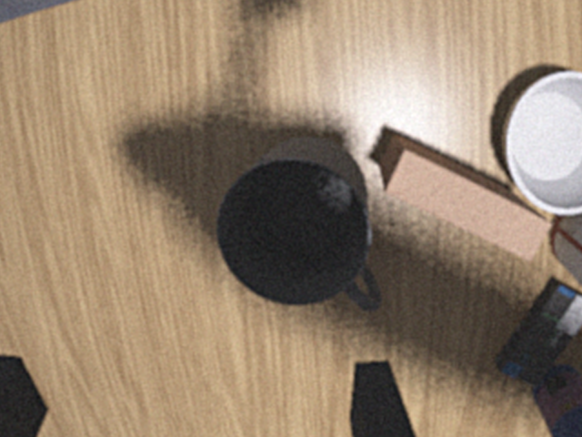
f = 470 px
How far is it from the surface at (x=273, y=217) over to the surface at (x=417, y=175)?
14.7 centimeters.
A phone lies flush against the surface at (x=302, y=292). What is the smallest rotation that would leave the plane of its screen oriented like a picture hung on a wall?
0 degrees.
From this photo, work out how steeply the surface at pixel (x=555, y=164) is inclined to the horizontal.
0 degrees.
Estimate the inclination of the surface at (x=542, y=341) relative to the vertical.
90 degrees.
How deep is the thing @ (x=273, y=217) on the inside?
10.1 centimeters.
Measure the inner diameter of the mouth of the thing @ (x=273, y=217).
9.4 centimeters.
